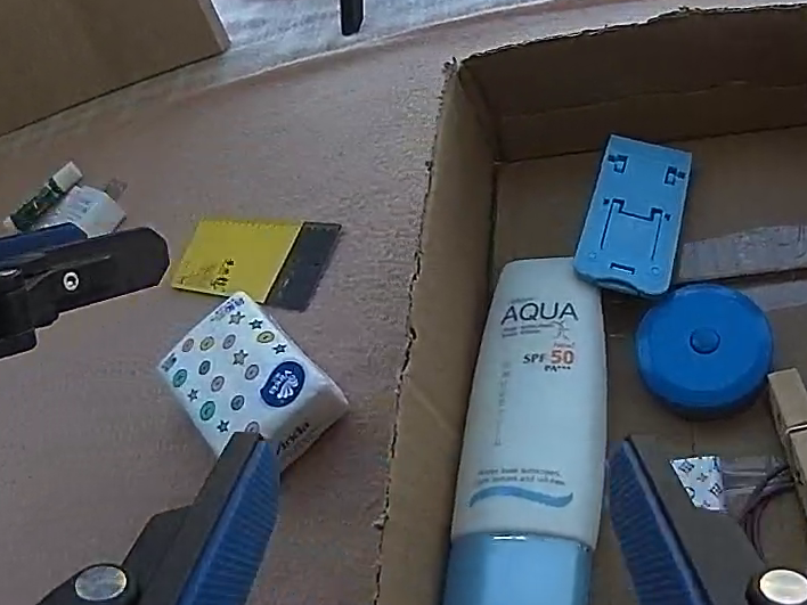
**Question:** Measuring how far the sunscreen tube is from the round blue tape measure, with the tape's end hooked on the sunscreen tube, which way does the tape run across the photo: right or left?
**Answer:** Right.

**Question:** If the robot grabbed at the view's centre and missed the sunscreen tube, on which side of the sunscreen tube did that attempt land, right or left?
**Answer:** Left.

**Question:** With col = int(2 * x / width), which index would the blue phone stand at (637, 217) get, column 0 or column 1?
**Answer:** Column 1.

